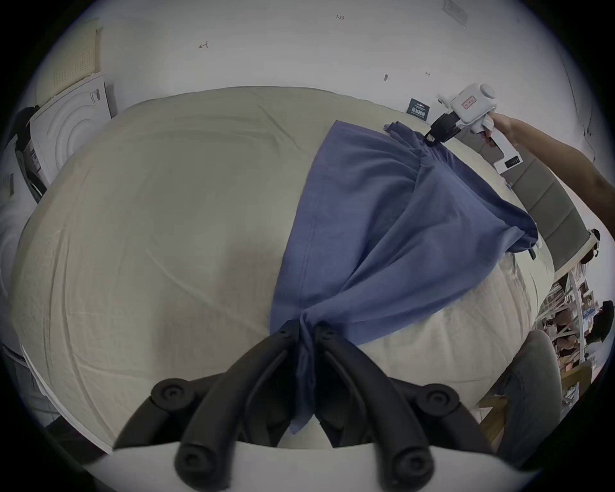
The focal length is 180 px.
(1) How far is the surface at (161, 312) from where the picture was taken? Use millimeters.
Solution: 99 mm.
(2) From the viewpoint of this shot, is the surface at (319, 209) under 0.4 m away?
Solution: Yes.
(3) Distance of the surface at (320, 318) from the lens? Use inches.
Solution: 4 in.
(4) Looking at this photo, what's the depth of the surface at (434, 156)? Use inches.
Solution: 12 in.
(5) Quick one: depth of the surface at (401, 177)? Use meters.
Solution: 0.23 m.
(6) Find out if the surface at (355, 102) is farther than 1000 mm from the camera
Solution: No.
